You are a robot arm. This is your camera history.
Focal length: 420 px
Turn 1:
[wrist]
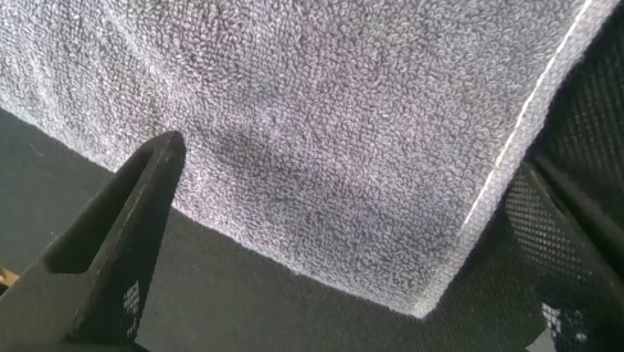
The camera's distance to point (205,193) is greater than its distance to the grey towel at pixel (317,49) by 0.049m.
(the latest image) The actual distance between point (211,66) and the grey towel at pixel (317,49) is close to 0.038m.
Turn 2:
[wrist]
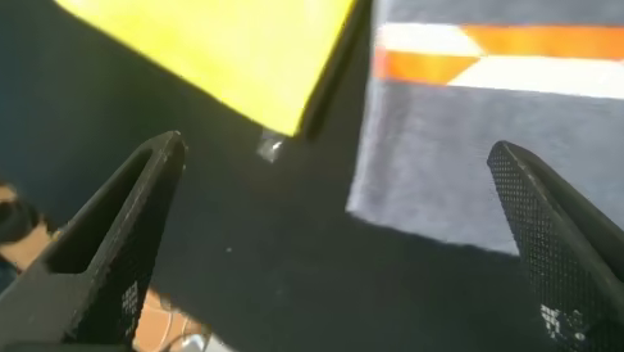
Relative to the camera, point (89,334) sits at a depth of 0.071m.
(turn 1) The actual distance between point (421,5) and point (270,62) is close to 0.047m.
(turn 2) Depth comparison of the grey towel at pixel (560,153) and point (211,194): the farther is point (211,194).
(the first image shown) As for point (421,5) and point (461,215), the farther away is point (461,215).
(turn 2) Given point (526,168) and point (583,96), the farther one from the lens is point (583,96).
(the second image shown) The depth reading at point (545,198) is 0.098m.
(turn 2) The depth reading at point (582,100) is 0.225m.
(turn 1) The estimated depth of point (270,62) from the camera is 0.127m.
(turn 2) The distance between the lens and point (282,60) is 0.299m.
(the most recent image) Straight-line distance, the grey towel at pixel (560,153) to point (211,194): 0.251m.
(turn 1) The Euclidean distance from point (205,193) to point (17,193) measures 0.165m.
